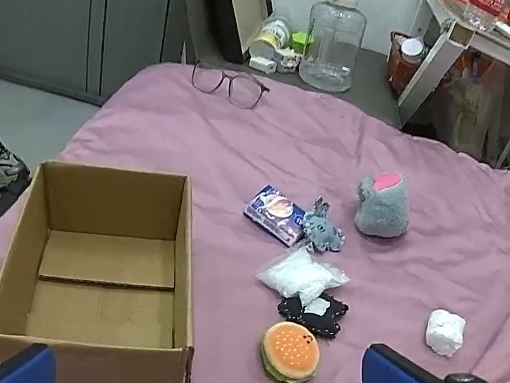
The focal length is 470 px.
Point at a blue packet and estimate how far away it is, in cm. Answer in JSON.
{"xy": [275, 214], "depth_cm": 55.9}
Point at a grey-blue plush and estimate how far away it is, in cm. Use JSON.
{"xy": [322, 226], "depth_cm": 55.0}
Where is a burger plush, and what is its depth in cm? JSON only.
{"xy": [291, 354], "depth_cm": 41.1}
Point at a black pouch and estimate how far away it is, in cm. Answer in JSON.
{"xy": [313, 308], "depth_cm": 46.4}
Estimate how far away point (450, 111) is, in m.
1.046
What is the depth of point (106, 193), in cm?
47.4
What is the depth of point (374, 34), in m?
1.151
